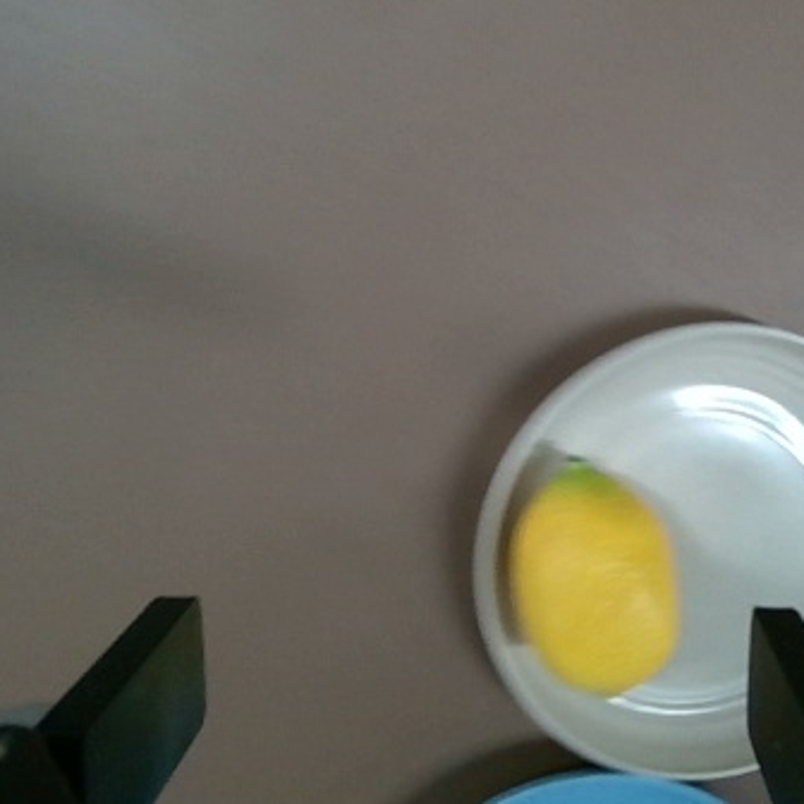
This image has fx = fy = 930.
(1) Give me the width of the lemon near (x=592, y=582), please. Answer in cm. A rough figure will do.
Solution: 8
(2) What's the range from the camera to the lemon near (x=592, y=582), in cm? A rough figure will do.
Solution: 34
